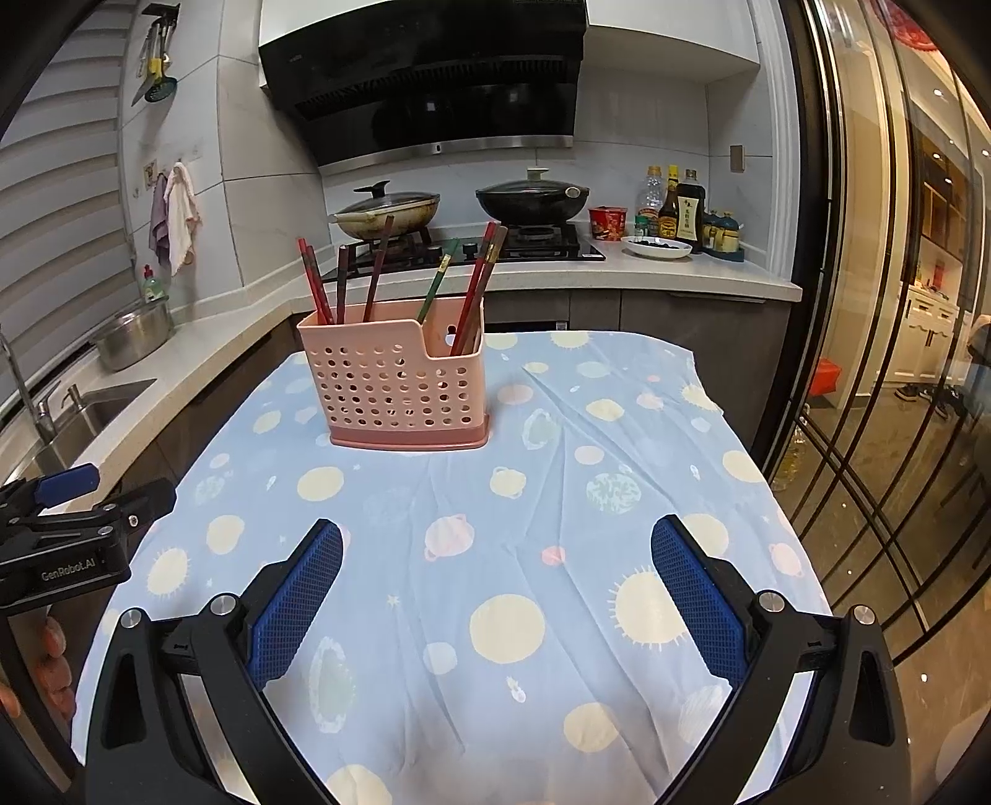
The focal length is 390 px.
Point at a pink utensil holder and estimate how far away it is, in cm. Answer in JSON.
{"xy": [390, 389], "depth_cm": 36.8}
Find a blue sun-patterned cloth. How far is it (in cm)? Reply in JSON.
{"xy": [497, 646], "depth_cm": 22.6}
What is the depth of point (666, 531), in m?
0.103
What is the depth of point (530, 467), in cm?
37.3
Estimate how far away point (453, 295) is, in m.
0.811
